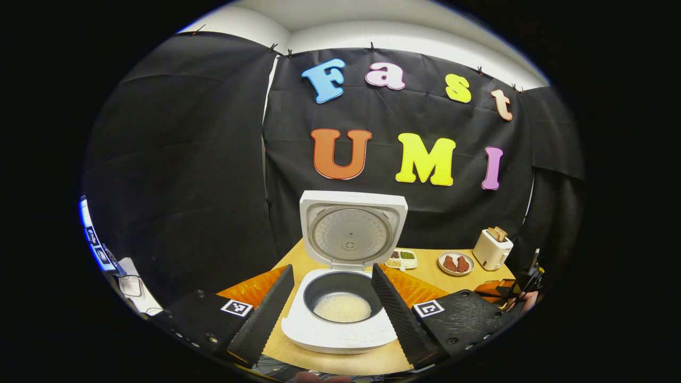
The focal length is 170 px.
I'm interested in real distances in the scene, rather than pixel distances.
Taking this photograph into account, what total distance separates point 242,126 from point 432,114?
1000 millimetres

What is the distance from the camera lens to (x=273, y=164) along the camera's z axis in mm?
912

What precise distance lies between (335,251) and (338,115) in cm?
76.7

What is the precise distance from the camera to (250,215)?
830 millimetres

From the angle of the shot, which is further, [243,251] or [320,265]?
[243,251]

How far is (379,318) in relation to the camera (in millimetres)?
252

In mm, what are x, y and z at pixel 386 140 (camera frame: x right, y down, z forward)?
(244, -310, 813)

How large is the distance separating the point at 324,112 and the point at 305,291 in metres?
0.914

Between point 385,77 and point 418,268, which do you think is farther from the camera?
point 385,77

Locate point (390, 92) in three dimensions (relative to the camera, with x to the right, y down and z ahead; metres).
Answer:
(0.278, -0.622, 0.740)

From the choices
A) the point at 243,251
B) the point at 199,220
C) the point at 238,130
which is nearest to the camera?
the point at 199,220

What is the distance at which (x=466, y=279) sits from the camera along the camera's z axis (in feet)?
1.491

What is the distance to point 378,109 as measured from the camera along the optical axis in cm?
78.3

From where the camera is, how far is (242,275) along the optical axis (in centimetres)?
75.2

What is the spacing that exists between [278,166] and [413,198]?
765 millimetres

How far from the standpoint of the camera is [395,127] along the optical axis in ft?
2.594

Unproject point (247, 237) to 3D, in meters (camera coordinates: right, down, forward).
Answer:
(-0.503, 0.274, 0.811)

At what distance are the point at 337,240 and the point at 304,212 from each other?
4.55 inches

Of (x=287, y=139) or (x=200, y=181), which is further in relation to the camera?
(x=287, y=139)

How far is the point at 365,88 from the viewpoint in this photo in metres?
0.761

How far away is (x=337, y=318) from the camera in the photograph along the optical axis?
313 millimetres

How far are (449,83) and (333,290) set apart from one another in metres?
1.270

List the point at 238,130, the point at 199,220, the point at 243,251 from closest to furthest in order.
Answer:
1. the point at 199,220
2. the point at 238,130
3. the point at 243,251
